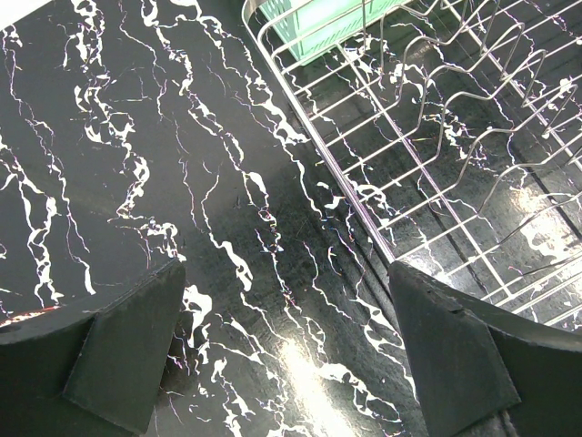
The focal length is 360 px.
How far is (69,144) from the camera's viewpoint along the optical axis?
0.387m

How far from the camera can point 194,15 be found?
0.398 meters

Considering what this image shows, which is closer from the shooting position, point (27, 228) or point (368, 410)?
point (368, 410)

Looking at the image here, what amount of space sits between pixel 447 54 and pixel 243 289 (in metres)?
0.307

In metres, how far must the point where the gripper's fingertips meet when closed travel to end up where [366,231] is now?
0.194

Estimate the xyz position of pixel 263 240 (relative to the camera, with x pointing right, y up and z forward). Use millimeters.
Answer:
(-28, -18, 340)

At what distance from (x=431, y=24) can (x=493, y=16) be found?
0.192 ft

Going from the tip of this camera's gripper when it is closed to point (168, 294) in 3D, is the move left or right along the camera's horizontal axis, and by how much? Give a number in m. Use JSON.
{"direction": "left", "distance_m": 0.043}

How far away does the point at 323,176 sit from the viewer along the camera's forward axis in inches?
13.55

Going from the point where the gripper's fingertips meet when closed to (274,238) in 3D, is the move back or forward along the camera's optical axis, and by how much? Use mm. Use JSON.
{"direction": "forward", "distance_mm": 189}

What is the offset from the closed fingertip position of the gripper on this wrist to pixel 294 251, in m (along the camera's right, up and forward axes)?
(0.004, -0.009, 0.185)

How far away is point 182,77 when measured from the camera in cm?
38.5

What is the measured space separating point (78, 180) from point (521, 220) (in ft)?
1.446

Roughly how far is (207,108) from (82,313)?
324 millimetres

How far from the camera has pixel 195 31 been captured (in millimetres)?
394

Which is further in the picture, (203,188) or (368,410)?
(203,188)

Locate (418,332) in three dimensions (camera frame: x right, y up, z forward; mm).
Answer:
(43, -37, 119)

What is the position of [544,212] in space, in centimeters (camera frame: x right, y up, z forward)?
(22.5, 0.8, 31.3)

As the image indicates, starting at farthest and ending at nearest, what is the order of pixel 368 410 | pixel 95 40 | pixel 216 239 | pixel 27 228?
pixel 95 40 > pixel 27 228 > pixel 216 239 > pixel 368 410

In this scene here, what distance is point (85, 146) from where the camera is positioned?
384 mm

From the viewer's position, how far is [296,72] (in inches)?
14.49

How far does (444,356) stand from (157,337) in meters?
0.090

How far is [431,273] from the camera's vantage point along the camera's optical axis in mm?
315

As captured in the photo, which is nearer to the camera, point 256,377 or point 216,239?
point 256,377

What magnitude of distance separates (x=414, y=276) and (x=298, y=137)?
25.3 cm

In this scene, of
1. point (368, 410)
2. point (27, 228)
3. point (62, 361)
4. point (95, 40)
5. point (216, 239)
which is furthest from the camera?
point (95, 40)

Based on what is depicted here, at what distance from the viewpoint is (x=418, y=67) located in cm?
35.3
